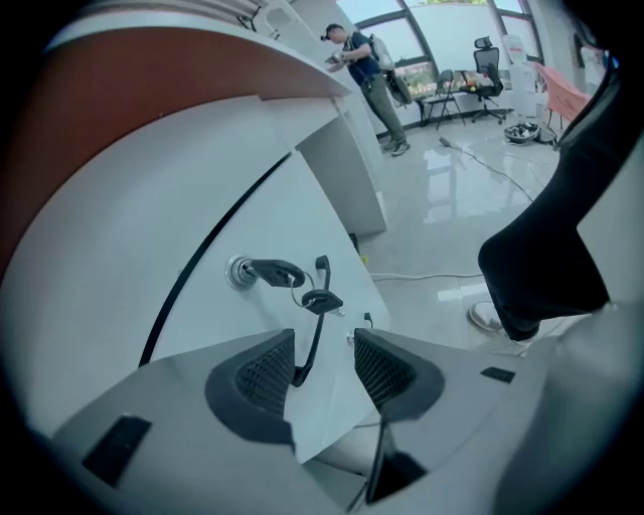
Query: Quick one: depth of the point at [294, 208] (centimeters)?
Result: 14.2cm.
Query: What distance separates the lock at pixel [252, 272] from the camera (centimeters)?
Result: 8.3cm.
